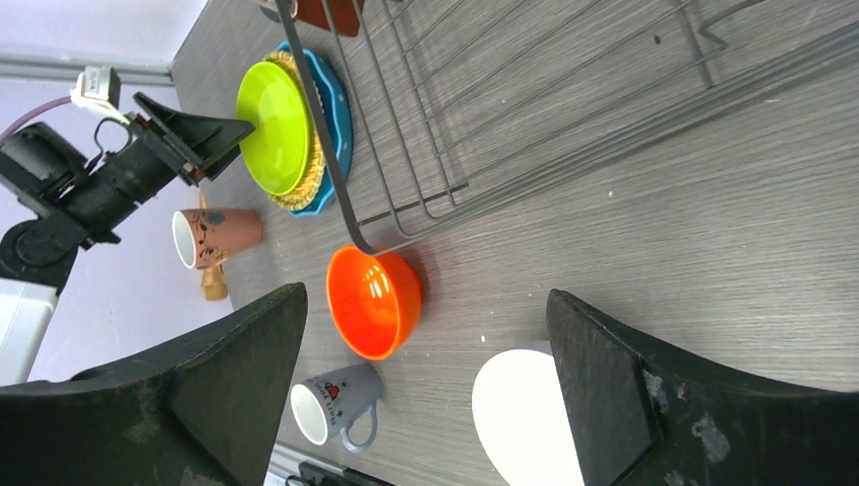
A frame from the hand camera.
- If you cut the picture in two and binned the half without the part of the round woven-look yellow-rimmed plate seen at (294, 201), which half, left or right, did you bin?
- Right.
- For the quickest grab of the round woven-look yellow-rimmed plate seen at (294, 201), should the gripper parked at the right or left edge of the picture be used?
- Left.
